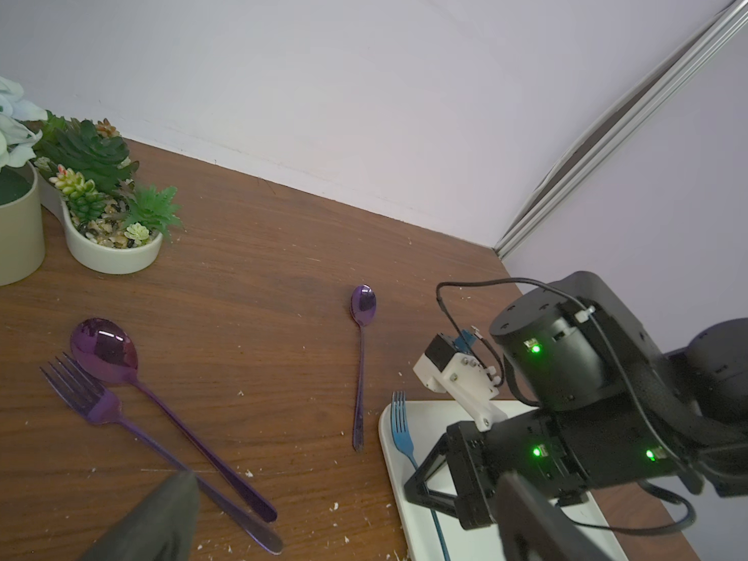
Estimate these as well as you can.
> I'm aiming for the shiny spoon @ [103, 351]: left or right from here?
left
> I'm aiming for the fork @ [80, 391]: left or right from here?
left
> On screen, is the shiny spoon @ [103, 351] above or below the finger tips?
above
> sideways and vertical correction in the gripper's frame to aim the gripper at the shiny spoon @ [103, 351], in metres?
left 0.194 metres, then down 0.081 metres
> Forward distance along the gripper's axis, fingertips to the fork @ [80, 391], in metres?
approximately 0.141 metres
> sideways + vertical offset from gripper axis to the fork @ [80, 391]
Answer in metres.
left 0.205 metres, then down 0.101 metres
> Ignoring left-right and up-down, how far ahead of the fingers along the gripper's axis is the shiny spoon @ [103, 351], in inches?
approximately 6.4 inches
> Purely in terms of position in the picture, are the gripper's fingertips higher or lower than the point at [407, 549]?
higher
